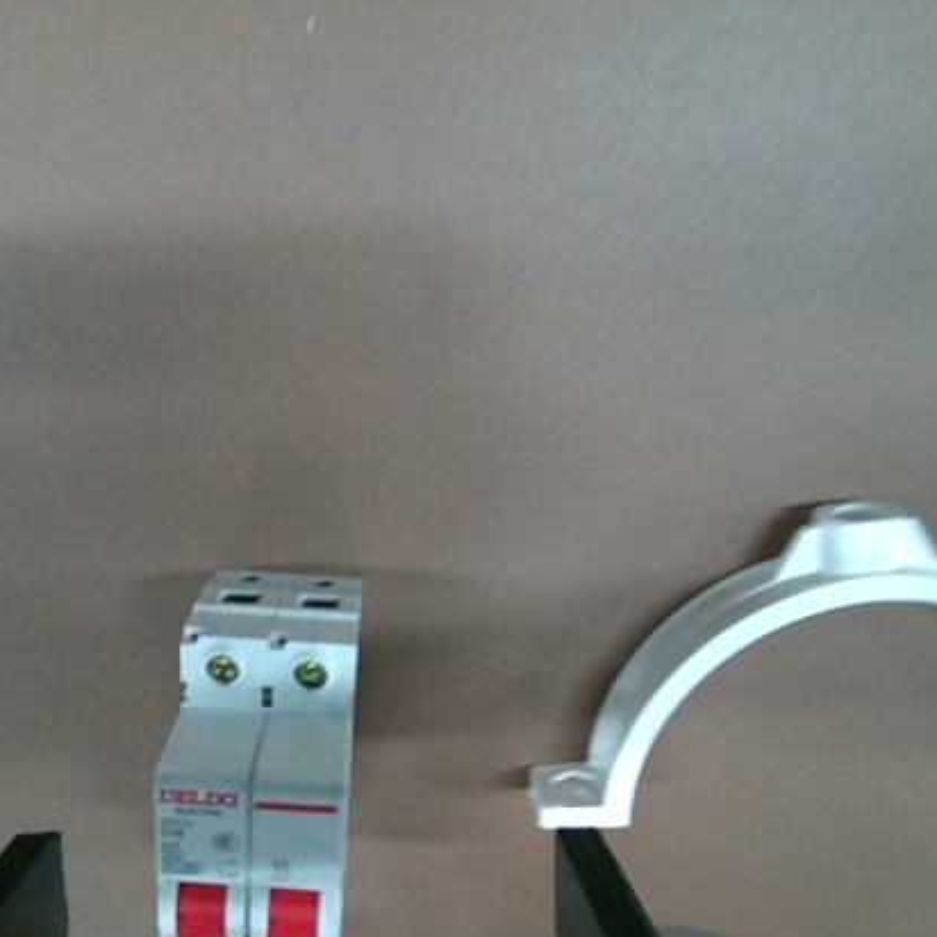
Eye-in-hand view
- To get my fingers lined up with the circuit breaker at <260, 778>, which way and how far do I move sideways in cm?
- 0.9 cm to the left.
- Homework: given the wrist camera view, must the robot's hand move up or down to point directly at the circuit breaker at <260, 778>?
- Up.
